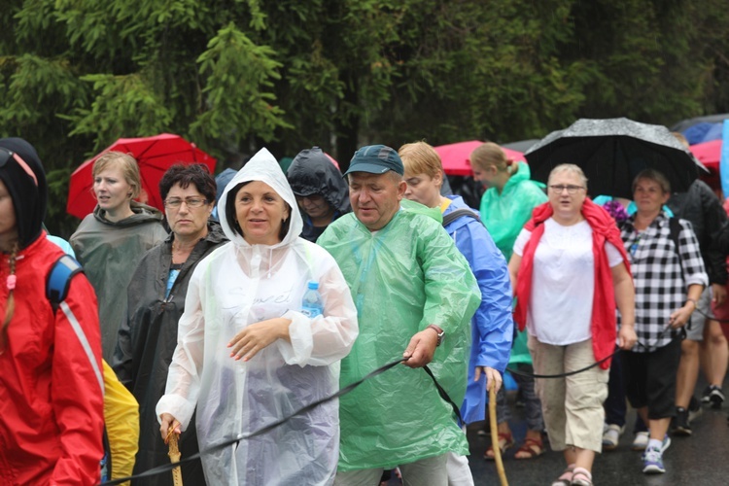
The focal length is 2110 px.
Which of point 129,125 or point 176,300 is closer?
point 176,300

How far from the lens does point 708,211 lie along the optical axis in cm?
1710

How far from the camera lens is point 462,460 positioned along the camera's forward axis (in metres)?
10.6

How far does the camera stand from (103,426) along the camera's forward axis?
6.57m

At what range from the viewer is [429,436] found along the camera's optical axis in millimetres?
9015

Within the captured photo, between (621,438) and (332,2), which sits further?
(332,2)

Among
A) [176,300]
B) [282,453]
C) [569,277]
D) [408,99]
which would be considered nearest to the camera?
[282,453]

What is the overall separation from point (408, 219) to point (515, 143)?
662 inches

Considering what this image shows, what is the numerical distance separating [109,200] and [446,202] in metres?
2.05

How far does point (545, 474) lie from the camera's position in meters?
14.5

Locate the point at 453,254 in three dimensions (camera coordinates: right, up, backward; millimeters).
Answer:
(383, -48, -9108)

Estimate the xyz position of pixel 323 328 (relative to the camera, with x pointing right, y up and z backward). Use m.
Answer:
(-0.15, -0.31, -7.76)

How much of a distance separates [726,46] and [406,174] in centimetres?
3109

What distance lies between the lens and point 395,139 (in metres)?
28.2

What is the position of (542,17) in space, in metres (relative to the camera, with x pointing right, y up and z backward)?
(2.51, 3.16, -29.71)

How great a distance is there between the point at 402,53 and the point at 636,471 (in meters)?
13.0

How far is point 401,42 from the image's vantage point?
25.4m

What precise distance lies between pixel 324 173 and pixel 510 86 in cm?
1569

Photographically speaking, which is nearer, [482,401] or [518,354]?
[482,401]

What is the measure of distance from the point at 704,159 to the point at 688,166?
6.72 meters

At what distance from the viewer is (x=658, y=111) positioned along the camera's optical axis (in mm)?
35456

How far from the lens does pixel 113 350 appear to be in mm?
11740

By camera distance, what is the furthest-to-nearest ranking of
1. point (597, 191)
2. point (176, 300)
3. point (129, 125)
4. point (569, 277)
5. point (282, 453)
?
point (129, 125) → point (597, 191) → point (569, 277) → point (176, 300) → point (282, 453)
